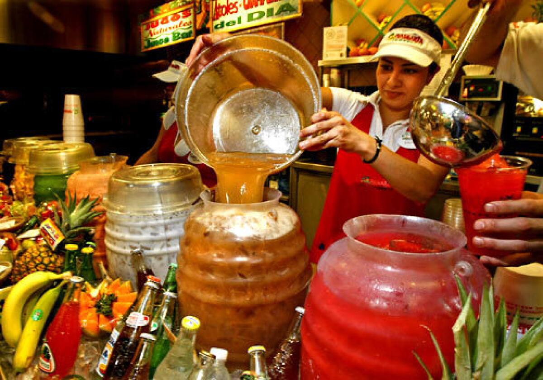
Question: distance from the banana at (35, 329) to point (147, 242), in mm? No need to be exact. Tell me briefly.
Answer: Roughly 260mm in a straight line.

Question: distance from point (357, 306) to the pineapple at (69, 232), in mm? No need to be exact. Tell me briefly.
Answer: Roughly 780mm in a straight line.

Question: distance from point (408, 168) to point (209, 68), in mm? No need to be exact. Tell me briefly.
Answer: Roughly 555mm in a straight line.

Question: Distance of the pineapple at (69, 232) from the lens, in mm? No need to be exact. Tell me briefly.
Answer: Somewhere near 1141mm.

Question: Estimate how far from the lens the banana at (35, 329) is. Give it in mm. No need to be exact. Tell me briefly.
Answer: It's 881mm away.

Question: At what distance from the camera does point (357, 306) appear, in mm? No need to be exact. Tell me briefly.
Answer: Depth: 646mm.

Question: In this picture, how far from the camera is point (209, 68), in mm? No need to be exact. Tell me briefly.
Answer: 1012mm or so.

